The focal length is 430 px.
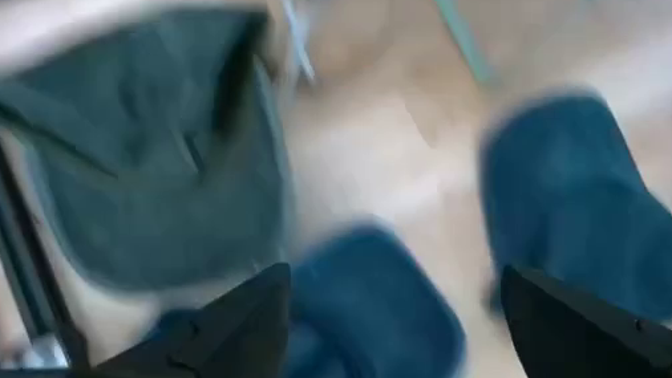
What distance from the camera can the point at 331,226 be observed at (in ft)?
1.15

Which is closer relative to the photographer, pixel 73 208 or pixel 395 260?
pixel 73 208

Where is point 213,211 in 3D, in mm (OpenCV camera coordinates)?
(-88, 16, 312)

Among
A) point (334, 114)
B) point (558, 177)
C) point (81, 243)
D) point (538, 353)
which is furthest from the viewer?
point (334, 114)

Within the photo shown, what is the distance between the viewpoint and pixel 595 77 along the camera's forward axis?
40.0 centimetres

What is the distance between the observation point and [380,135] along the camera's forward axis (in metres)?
0.37

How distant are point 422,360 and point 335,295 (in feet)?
0.27

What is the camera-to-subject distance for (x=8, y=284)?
310 millimetres

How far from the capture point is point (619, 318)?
7.0cm

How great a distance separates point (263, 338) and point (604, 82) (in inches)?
17.23

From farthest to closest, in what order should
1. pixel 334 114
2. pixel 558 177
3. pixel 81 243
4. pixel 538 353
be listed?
1. pixel 334 114
2. pixel 558 177
3. pixel 81 243
4. pixel 538 353

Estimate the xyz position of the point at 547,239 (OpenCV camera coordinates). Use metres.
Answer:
(0.159, 0.038, 0.313)

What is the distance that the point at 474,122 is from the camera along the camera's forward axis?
0.38 meters

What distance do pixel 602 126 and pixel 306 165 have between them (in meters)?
0.25

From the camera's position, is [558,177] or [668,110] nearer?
[558,177]

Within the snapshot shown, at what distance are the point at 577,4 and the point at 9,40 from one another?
1.660 feet

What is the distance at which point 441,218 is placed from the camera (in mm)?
359

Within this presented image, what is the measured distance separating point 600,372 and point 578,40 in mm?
428

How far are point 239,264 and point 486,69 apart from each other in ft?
0.91

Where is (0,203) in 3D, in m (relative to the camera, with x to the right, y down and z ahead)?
(-0.243, 0.011, 0.319)

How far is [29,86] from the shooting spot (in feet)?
0.99

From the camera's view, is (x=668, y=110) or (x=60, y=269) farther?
(x=668, y=110)

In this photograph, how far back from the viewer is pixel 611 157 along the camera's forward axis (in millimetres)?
337
